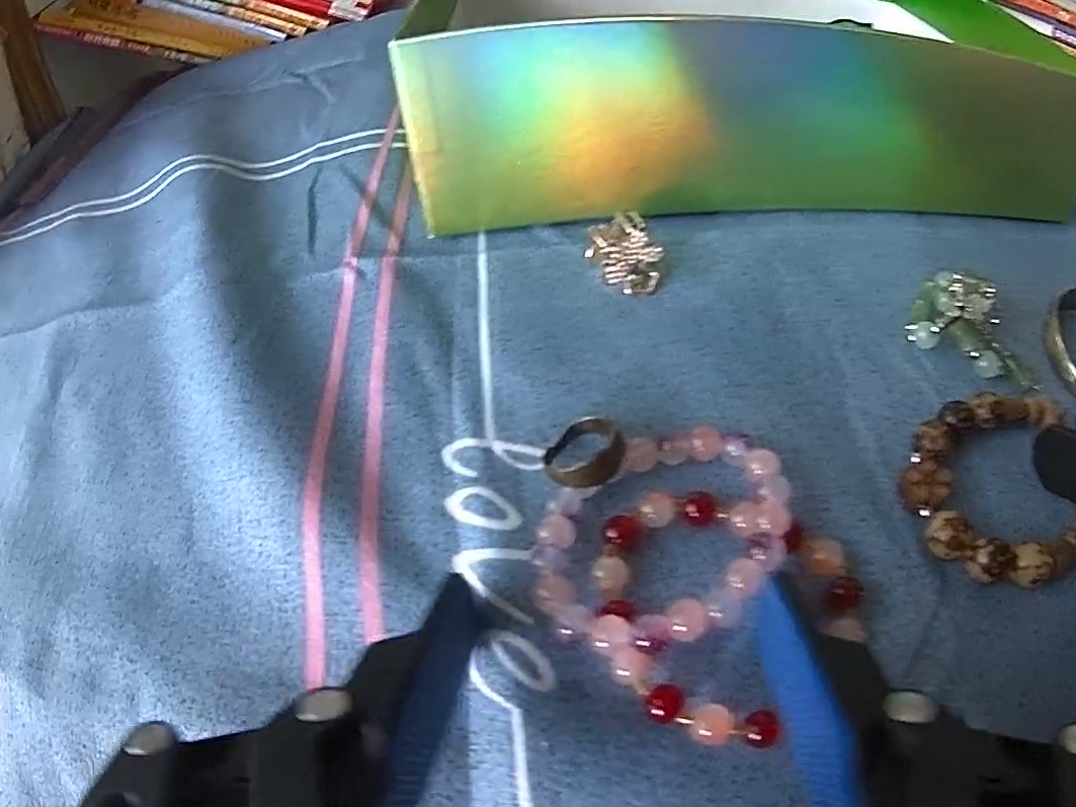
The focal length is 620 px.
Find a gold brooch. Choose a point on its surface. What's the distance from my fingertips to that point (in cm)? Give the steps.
Where the fingertips would meet: at (612, 592), depth ≈ 13.1 cm
Gold brooch: at (623, 245), depth ≈ 17.5 cm
Forward = object depth - fingertip depth = 17.5 - 13.1 = 4.4 cm
Right of the fingertips ≈ 0.3 cm
Down from the fingertips ≈ -8.8 cm
Total distance = sqrt(forward^2 + right^2 + down^2) = sqrt(4.4^2 + 0.3^2 + (-8.8)^2) = 9.8 cm
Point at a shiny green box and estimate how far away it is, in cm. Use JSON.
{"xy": [656, 72], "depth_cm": 16.0}
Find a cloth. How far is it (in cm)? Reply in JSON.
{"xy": [195, 437], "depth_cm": 15.2}
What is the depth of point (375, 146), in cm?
24.3
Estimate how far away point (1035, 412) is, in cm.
15.3
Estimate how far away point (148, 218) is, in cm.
22.7
